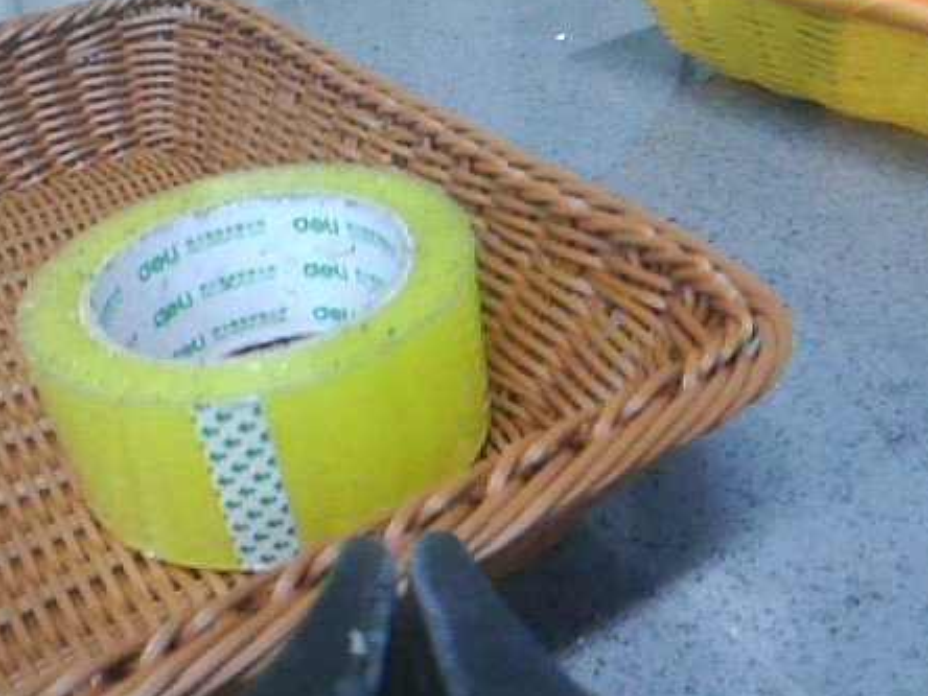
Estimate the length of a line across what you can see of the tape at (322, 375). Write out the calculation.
Real span ≈ 10.1 cm
Edges: (65, 448), (472, 263)
Span in the image = √((472 − 65)² + (448 − 263)²) = 447 px
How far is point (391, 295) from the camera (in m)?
0.230
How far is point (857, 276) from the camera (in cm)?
34.3
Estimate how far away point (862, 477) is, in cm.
26.9
